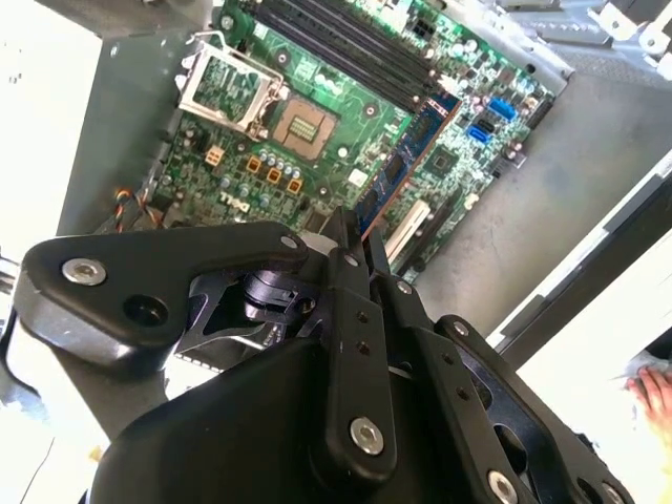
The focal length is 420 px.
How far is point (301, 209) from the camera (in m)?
0.350
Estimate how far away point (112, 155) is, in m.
0.242
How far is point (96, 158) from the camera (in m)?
0.219
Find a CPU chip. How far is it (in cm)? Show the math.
Pixel: (305, 128)
Edge pixels: (282, 115), (326, 141)
Size in pixels = √((326 − 282)² + (141 − 115)²) = 51 px
True size ≈ 3.9 cm
Depth = focal length × true size / size in pixels = 420 × 3.9 / 51 = 32.1 cm
